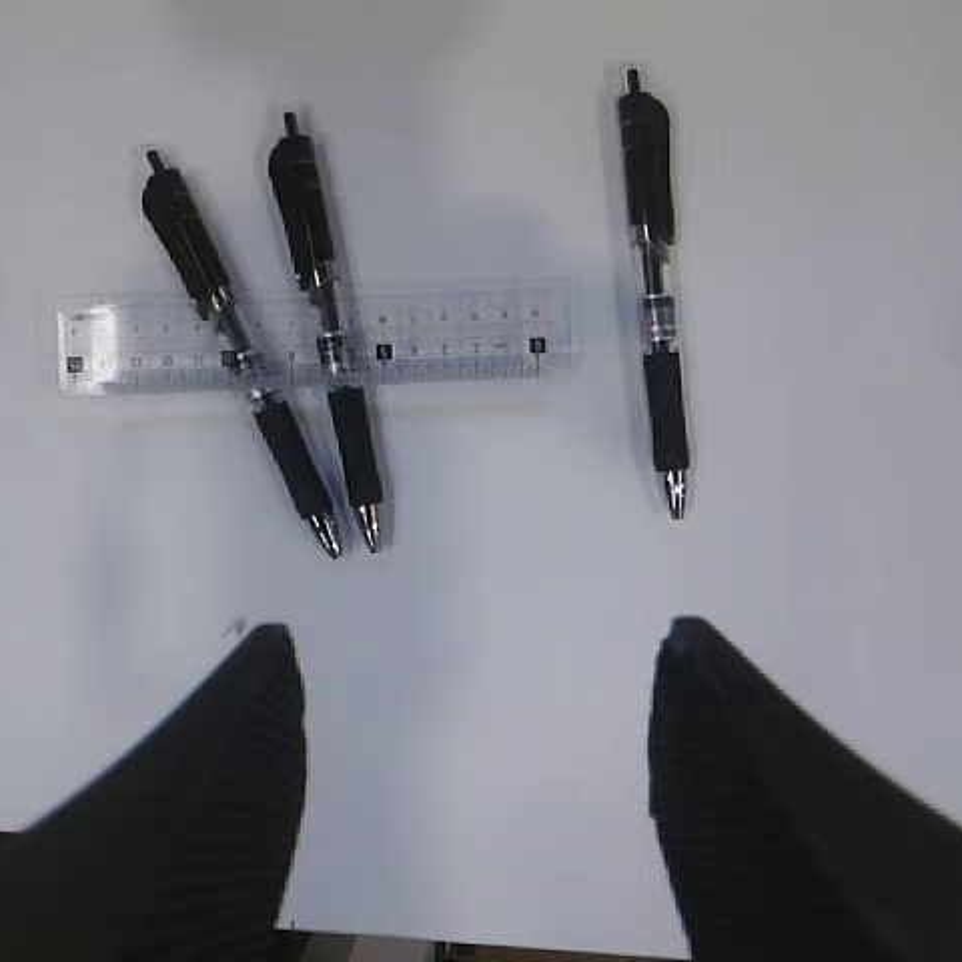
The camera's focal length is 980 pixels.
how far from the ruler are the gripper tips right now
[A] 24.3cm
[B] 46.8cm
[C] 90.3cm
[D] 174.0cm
[A]
